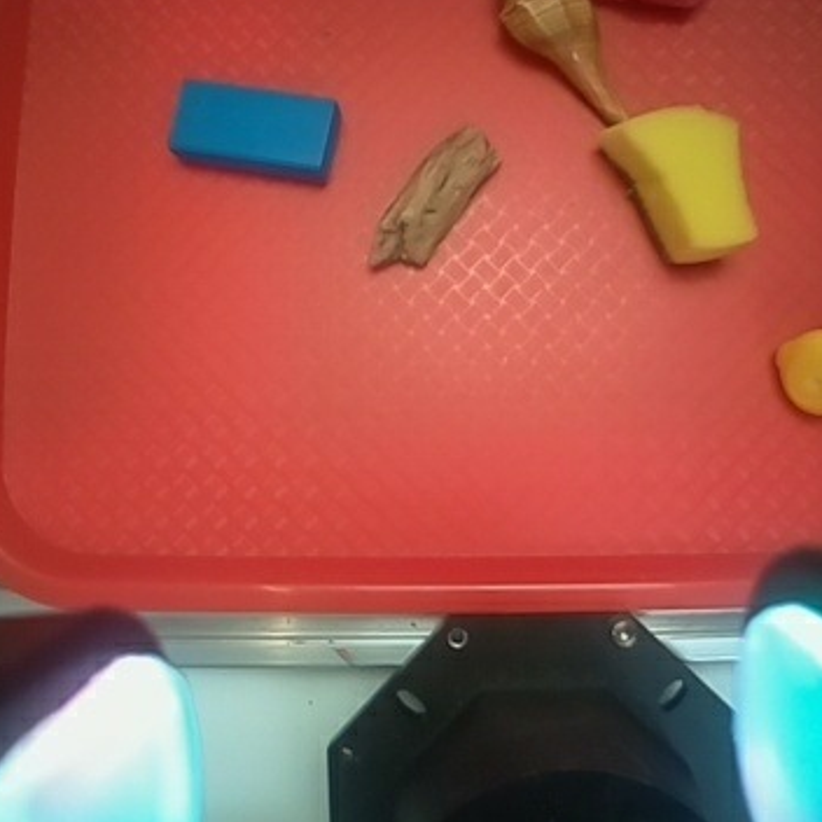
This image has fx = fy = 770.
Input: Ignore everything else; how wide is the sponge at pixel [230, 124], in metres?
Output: 0.032 m
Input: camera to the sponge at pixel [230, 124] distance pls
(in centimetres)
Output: 29.4 cm
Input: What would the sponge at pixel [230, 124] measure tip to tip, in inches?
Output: 2.5 in
